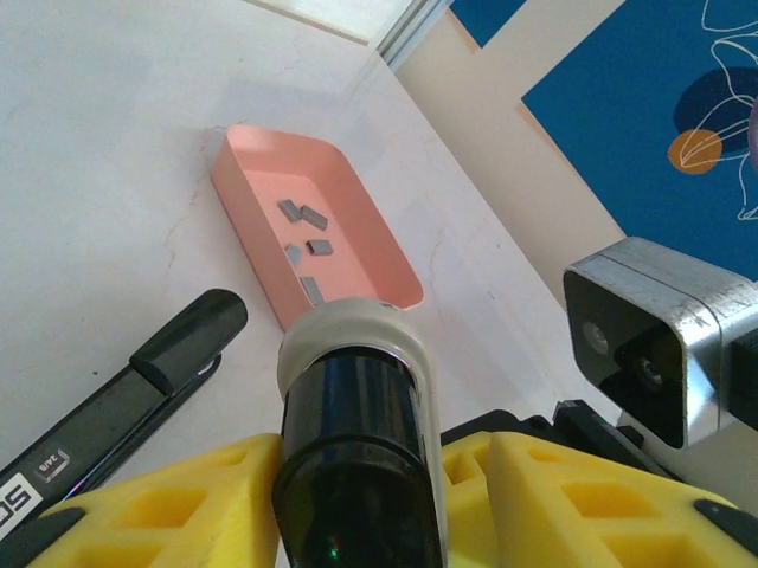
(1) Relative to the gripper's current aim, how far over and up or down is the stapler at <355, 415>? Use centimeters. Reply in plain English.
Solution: In the wrist camera view, aligning the jaws with the stapler at <355, 415> takes a move of 0.5 centimeters left and 1.8 centimeters up.
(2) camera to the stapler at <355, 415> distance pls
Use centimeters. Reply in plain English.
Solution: In camera coordinates, the stapler at <355, 415> has a depth of 7.8 centimeters.
